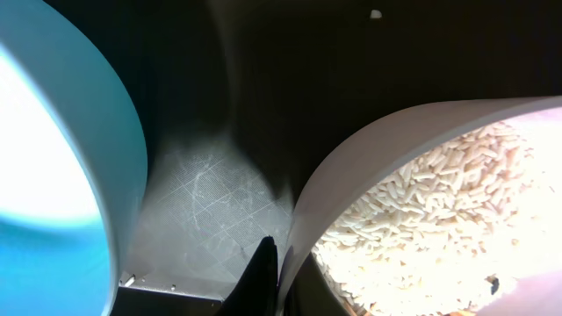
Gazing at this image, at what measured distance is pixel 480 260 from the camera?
11.2 centimetres

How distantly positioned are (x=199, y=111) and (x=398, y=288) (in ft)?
0.349

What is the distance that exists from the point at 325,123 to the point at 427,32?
0.042m

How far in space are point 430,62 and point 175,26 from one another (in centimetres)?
8.1

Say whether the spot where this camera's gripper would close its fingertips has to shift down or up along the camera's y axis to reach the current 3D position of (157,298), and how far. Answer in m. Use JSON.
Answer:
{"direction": "down", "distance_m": 0.031}

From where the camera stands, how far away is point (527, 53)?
0.090 m

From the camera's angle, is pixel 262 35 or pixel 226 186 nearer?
pixel 262 35

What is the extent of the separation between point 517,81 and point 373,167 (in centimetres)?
6.8

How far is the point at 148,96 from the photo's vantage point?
0.094 meters

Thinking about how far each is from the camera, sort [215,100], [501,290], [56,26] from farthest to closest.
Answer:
1. [501,290]
2. [215,100]
3. [56,26]

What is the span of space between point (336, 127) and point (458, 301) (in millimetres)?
93

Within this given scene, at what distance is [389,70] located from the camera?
92mm

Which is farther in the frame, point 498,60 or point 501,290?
point 501,290

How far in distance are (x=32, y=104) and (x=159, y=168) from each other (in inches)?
1.75

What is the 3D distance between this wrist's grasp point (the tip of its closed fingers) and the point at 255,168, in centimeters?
3.3

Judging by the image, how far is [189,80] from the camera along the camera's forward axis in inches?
3.63

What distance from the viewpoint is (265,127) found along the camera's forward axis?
0.325 feet

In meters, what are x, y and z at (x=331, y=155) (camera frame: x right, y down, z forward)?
(0.018, 0.000, 0.098)

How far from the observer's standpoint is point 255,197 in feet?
0.361

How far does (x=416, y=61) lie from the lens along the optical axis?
0.090 metres

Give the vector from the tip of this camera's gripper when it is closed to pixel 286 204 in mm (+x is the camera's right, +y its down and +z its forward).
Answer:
(3, -16, 17)

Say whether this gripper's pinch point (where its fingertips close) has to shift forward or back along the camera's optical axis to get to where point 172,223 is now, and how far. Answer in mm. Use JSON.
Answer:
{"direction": "forward", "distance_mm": 20}

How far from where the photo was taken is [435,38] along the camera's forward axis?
88mm

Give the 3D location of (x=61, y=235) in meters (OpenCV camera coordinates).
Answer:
(-0.087, 0.032, 0.113)

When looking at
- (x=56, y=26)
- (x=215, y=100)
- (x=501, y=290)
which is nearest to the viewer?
(x=56, y=26)

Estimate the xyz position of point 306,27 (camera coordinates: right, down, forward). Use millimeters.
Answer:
(9, -39, 86)
